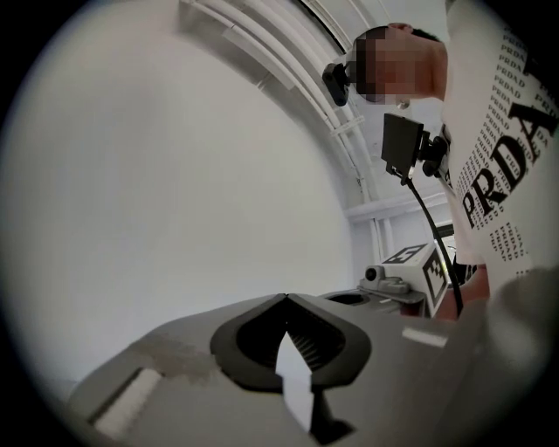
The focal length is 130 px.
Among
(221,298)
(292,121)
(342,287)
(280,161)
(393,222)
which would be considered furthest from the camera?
(393,222)

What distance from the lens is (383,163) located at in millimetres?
1915

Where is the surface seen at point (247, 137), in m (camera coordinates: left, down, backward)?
(0.206, -0.541, -0.713)

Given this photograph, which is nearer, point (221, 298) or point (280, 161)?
point (221, 298)

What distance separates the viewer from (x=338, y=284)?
51.95 inches

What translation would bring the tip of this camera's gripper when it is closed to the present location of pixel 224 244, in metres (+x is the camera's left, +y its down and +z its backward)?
(0.243, 0.030, -0.415)

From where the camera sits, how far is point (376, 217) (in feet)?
5.50

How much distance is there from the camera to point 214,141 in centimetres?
55.2

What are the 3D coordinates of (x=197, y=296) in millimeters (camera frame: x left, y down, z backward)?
(305, 263, -403)

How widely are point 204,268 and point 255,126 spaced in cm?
92.0

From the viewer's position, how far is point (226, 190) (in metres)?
0.57

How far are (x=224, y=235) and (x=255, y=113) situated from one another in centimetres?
92.7

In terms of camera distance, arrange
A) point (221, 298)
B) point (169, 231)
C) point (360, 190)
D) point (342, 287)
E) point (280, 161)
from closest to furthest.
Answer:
point (169, 231), point (221, 298), point (280, 161), point (342, 287), point (360, 190)

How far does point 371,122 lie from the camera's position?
1578 millimetres

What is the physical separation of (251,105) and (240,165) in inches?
24.41

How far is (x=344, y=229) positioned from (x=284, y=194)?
126.2cm

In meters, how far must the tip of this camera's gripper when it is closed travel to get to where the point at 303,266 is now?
0.83

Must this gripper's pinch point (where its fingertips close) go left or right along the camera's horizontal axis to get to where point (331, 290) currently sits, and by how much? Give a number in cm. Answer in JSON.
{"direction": "right", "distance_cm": 49.0}

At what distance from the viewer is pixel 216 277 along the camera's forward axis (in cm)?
47.1

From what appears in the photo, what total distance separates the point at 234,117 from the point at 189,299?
0.98 metres

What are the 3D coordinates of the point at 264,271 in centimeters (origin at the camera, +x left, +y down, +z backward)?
(8.5, 23.9, -64.3)

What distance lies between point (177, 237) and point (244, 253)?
0.948ft

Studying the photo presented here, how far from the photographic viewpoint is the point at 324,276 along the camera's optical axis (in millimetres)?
1101

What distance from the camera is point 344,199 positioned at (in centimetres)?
200.6

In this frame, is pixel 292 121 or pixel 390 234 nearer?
pixel 292 121

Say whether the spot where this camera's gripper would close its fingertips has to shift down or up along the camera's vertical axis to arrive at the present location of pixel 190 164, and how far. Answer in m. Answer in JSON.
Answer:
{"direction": "up", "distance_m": 0.307}

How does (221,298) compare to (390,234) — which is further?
(390,234)
